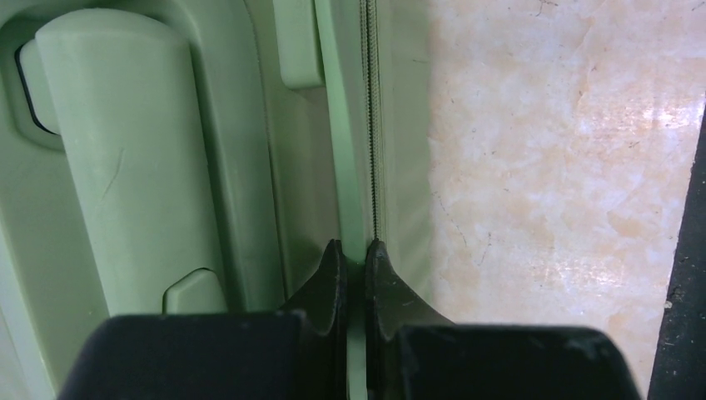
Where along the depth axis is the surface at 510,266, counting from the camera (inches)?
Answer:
Its depth is about 11.6 inches.
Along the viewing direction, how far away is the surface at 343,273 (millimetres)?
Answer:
Depth: 116 millimetres.
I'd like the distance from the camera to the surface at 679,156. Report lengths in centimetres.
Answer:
Approximately 22.5 centimetres.
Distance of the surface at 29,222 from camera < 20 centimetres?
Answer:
yes
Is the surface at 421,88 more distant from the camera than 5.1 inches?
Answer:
yes
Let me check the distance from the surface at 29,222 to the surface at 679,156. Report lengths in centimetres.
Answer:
I'd say 32.1 centimetres.
